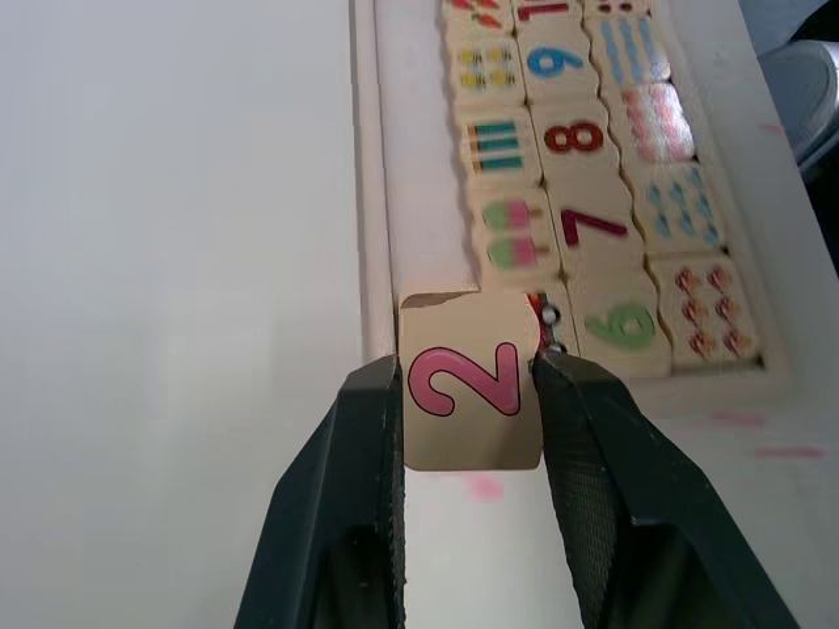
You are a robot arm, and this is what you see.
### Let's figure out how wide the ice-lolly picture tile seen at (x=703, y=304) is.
Somewhere near 2.8 centimetres.

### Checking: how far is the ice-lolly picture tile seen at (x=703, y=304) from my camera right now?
I'd say 16.5 centimetres.

